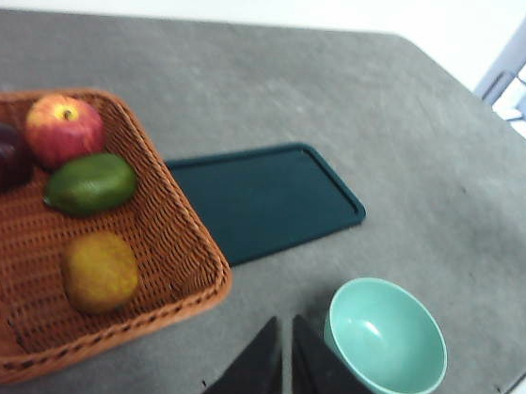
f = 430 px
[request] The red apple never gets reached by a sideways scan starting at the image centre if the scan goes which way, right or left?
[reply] right
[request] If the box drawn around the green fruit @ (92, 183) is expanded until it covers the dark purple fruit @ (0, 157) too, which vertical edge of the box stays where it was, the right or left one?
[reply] right
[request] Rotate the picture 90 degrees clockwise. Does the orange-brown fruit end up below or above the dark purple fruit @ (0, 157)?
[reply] below
